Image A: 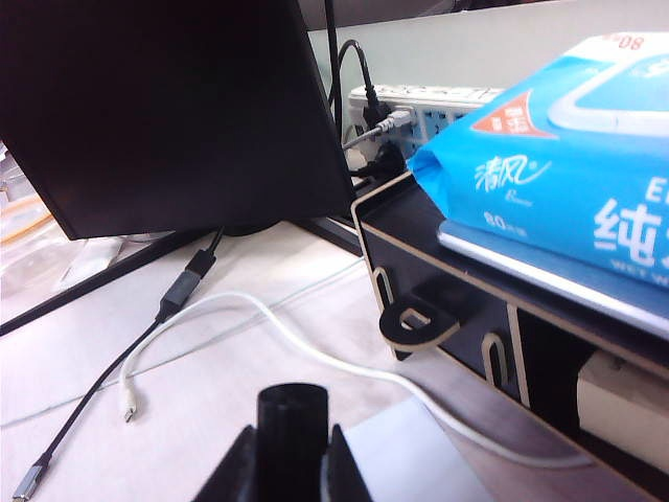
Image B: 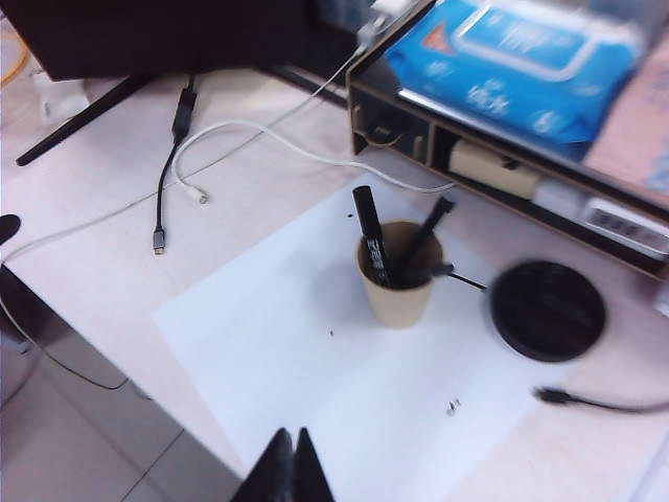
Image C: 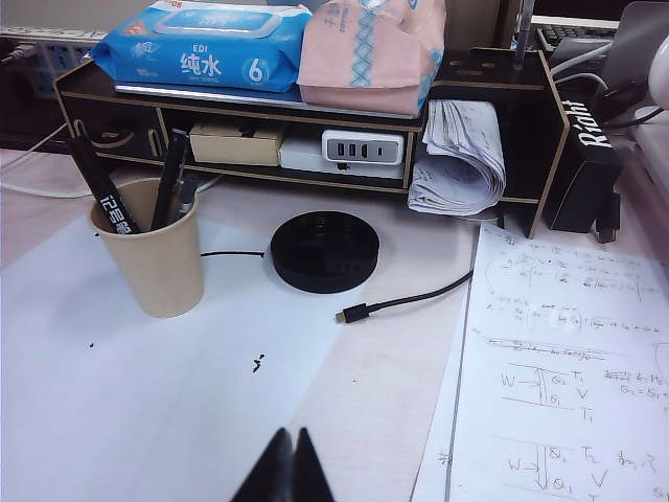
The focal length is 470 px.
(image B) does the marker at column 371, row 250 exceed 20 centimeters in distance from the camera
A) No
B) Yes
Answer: B) Yes
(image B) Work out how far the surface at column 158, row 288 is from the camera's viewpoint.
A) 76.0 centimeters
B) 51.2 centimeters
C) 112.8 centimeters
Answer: B) 51.2 centimeters
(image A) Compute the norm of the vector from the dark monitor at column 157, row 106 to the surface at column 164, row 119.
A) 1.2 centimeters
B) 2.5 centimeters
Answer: A) 1.2 centimeters
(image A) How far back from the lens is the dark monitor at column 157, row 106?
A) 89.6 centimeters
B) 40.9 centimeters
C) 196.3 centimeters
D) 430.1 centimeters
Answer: B) 40.9 centimeters
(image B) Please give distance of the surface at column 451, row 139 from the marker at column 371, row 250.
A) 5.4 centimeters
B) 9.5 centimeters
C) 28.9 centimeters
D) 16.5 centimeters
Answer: D) 16.5 centimeters
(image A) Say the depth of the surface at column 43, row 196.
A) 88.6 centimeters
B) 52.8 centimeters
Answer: B) 52.8 centimeters
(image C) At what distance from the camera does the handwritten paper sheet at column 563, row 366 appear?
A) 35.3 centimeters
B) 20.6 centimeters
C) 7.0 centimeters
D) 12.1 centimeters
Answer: A) 35.3 centimeters
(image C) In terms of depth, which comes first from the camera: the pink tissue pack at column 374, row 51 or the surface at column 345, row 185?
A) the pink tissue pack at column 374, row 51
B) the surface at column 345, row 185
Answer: A) the pink tissue pack at column 374, row 51
